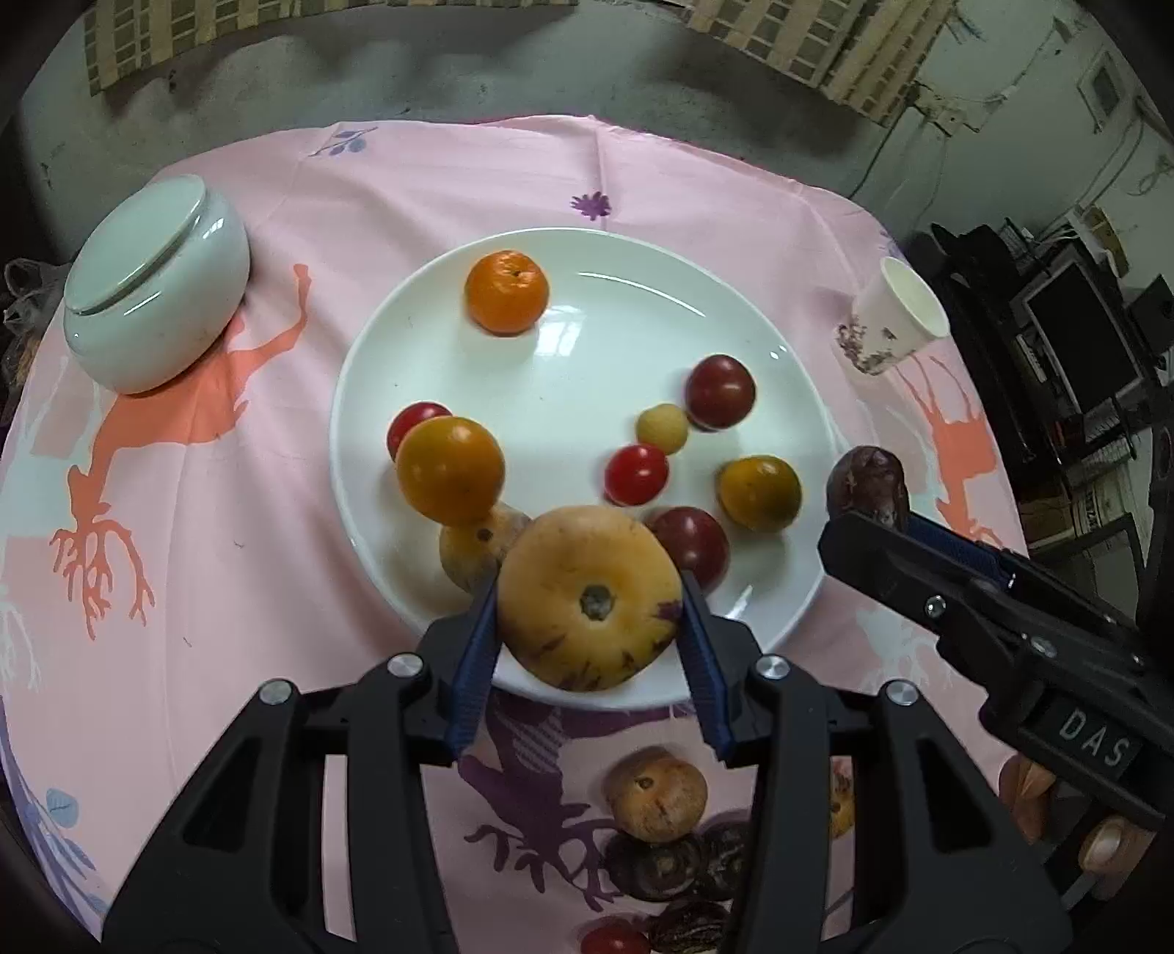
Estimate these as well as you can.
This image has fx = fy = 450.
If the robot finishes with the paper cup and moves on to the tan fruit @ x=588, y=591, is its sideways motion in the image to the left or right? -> Left
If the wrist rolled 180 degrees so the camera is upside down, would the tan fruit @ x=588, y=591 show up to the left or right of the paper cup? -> Right
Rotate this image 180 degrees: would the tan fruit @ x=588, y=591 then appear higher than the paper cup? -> Yes
